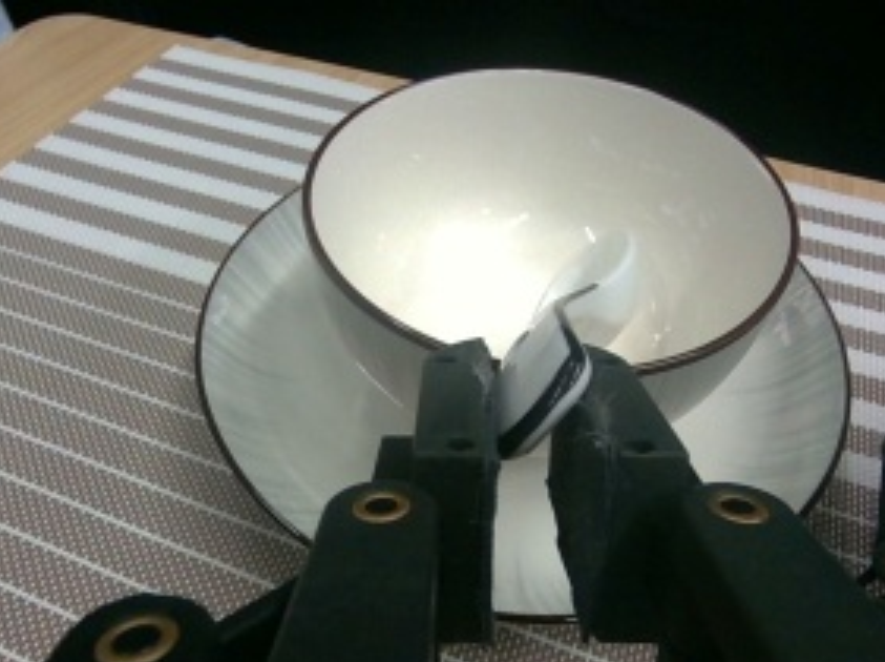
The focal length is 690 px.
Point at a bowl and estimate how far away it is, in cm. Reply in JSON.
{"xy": [477, 181], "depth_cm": 19.7}
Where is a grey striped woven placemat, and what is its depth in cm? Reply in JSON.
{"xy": [14, 487], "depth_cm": 19.0}
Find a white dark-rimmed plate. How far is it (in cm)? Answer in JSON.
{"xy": [300, 414], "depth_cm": 19.2}
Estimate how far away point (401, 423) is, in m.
0.196
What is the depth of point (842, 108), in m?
1.002
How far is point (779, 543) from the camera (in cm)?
6.5
